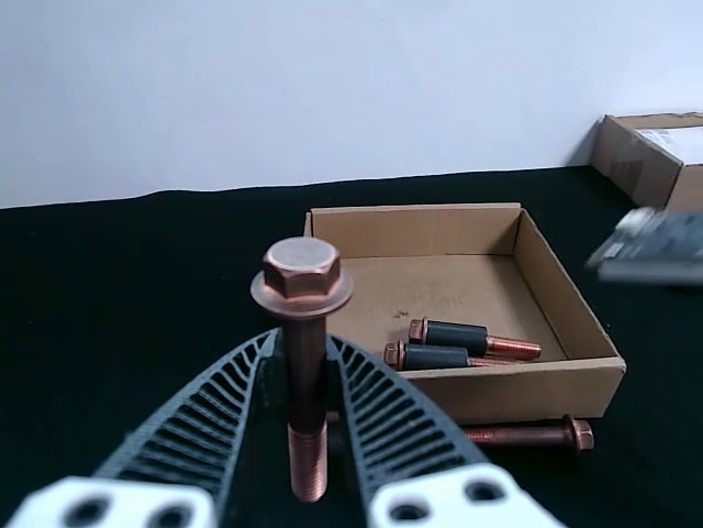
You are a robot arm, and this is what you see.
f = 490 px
1. What depth does the camera see the copper bolt at (302,274) at?
[A] 10.3 cm
[B] 5.4 cm
[C] 1.4 cm
[D] 2.8 cm
A
2. what depth is the box at (554,281) at
[A] 60.0 cm
[B] 31.9 cm
B
3. What's the distance from my viewpoint to the spot at pixel (355,334)?
[A] 19.7 cm
[B] 32.8 cm
B
